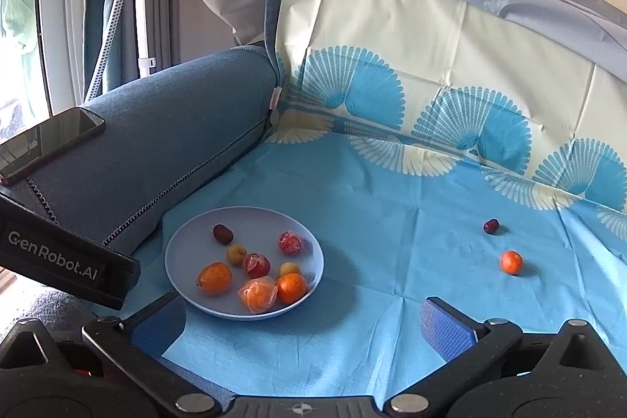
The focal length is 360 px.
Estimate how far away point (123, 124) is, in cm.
44.1
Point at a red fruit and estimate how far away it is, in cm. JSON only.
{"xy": [257, 265], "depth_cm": 43.4}
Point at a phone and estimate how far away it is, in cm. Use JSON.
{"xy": [33, 146], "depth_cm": 34.1}
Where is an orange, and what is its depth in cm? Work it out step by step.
Location: (292, 287)
Edges: (277, 295), (305, 280)
Size in pixels = √((305 - 277)² + (295 - 280)²) = 32 px
Real size ≈ 3.6 cm
Distance from the camera = focal length · real size / size in pixels = 360 · 3.6 / 32 = 40.5 cm
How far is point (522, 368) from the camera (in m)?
0.078
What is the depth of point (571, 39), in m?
0.548
